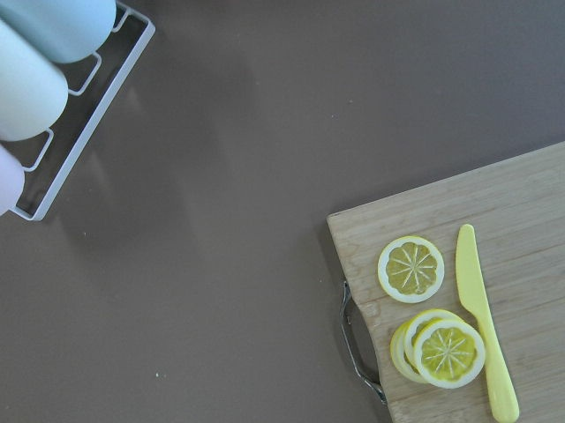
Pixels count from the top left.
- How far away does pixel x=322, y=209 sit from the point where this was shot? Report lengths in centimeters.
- about 38.7 centimeters
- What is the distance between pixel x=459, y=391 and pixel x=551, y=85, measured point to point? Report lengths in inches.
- about 11.5 inches
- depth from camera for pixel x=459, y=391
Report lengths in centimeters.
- about 35.5 centimeters
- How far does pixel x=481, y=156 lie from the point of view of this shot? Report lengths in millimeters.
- about 380 millimeters
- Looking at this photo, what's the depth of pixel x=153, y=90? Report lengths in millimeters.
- about 404 millimeters
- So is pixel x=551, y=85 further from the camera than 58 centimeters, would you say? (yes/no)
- no
